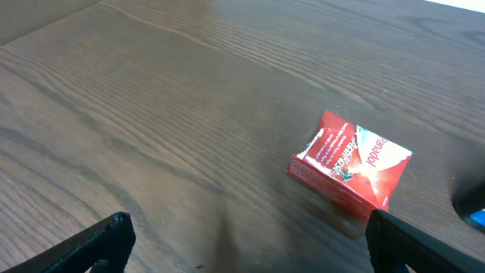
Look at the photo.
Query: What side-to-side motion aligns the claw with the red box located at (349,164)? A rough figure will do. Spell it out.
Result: right nine centimetres
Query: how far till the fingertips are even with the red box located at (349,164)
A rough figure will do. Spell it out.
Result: ten centimetres
